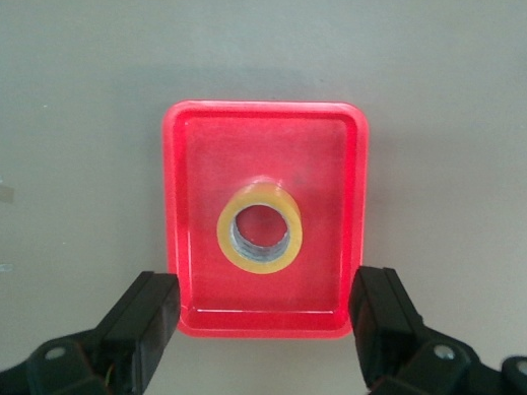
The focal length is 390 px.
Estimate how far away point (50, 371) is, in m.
0.115
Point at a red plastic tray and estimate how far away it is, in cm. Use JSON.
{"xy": [305, 146], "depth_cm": 53.6}
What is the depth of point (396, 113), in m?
0.529
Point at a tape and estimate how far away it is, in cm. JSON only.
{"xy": [255, 258], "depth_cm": 52.2}
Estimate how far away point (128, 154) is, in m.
0.540
